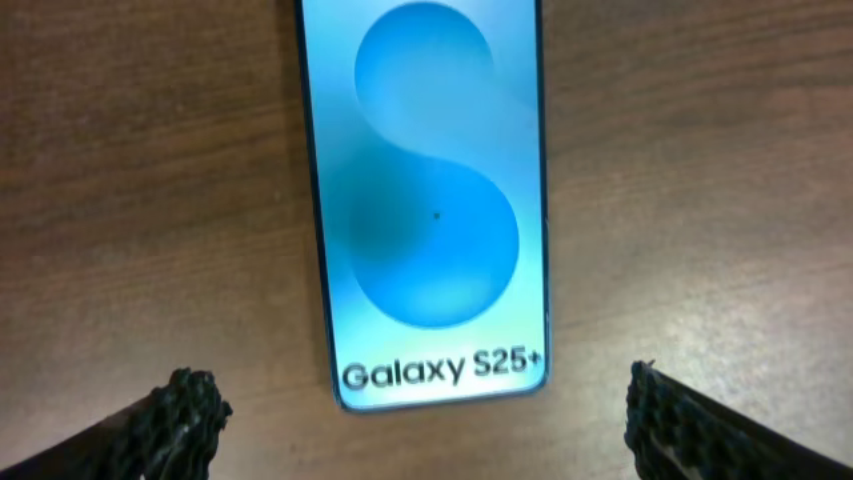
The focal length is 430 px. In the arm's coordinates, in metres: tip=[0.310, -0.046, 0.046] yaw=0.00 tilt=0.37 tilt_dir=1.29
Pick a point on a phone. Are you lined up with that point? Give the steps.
Phone: at (424, 126)
Going straight down, the gripper lands at: (408, 326)
Gap right in the picture ≈ 0.004 m
Gap up in the picture ≈ 0.066 m
Picture right, in the arm's axes = (cos(yaw), sin(yaw)) = (cos(0.00), sin(0.00)) = (1.000, 0.000)
Picture up, in the arm's axes = (-sin(yaw), cos(yaw)) = (0.000, 1.000)
Move = gap right · picture right + gap up · picture up = 0.004 · (1.000, 0.000) + 0.066 · (0.000, 1.000) = (0.004, 0.066) m
Target = tip + move = (0.310, -0.046) + (0.004, 0.066) = (0.314, 0.020) m
Length of the move = √(0.004² + 0.066²) = 0.066 m
Lined up (within 0.02 m)? 0.066 ≥ 0.02, so no
